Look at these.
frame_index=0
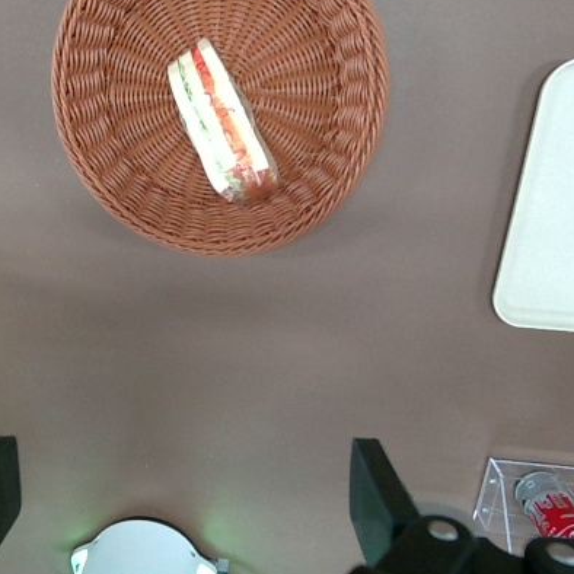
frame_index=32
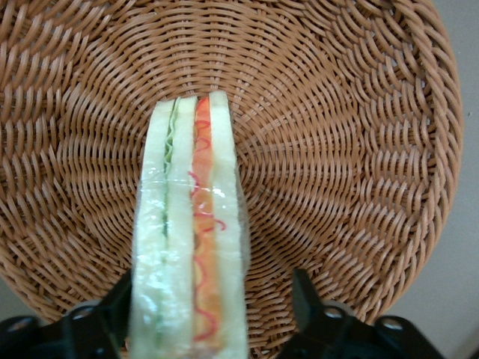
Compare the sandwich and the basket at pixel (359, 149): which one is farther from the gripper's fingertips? the basket
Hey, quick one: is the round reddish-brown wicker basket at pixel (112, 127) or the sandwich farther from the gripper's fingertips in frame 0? the round reddish-brown wicker basket
